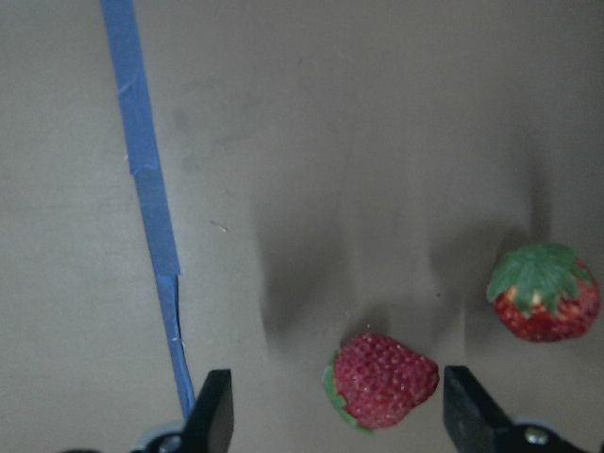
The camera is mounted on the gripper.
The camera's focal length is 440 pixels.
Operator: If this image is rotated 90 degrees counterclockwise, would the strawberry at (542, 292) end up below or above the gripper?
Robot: Above
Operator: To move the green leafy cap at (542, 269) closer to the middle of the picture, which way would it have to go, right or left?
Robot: Left
